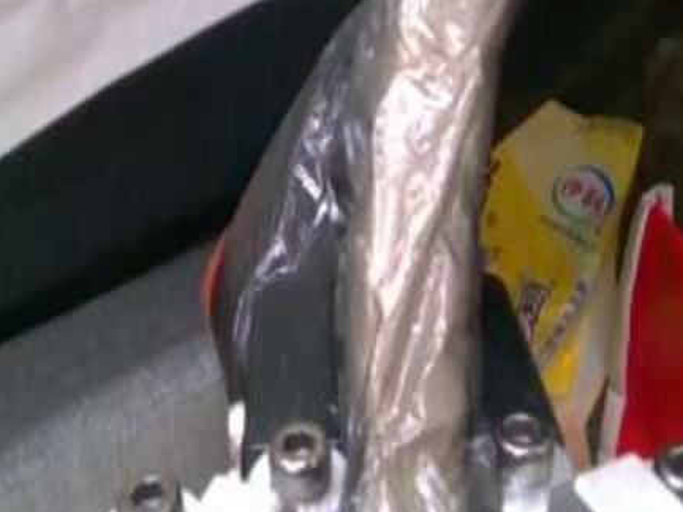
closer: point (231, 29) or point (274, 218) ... Point (274, 218).
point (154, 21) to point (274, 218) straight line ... 0.10 m.
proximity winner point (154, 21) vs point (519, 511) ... Point (519, 511).
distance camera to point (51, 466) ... 0.33 m.
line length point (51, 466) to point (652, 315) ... 0.25 m.
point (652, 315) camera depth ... 0.20 m.
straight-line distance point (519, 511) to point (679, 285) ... 0.11 m.
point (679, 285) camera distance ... 0.19 m.
